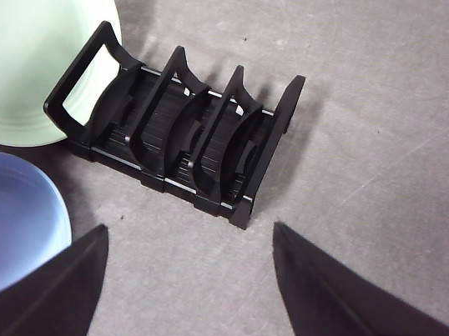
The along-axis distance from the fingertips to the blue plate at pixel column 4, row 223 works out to 196 mm.
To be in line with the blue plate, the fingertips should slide 171 mm left.
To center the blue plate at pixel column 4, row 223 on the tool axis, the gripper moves 171 mm left and 122 mm down.
